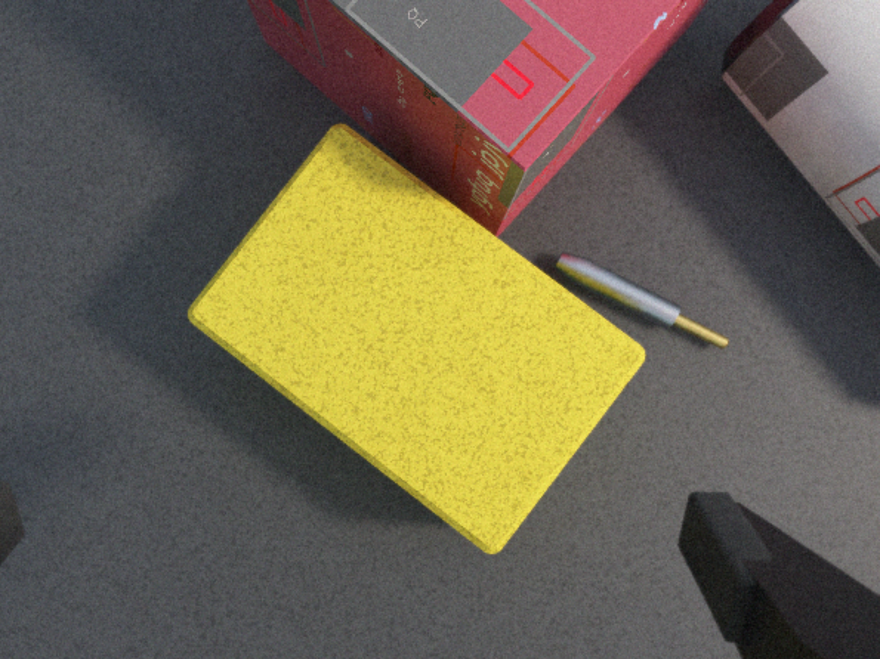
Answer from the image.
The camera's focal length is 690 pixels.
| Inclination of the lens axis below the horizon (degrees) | 84 |
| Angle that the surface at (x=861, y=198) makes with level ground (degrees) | 81 |
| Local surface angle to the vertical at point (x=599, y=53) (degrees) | 90 |
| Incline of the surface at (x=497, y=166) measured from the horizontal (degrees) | 90 |
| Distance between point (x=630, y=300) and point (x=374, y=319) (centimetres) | 8.2 |
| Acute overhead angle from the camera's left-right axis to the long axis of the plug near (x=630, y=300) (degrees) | 27 |
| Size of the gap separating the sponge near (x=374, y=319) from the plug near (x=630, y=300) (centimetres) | 1.1 |
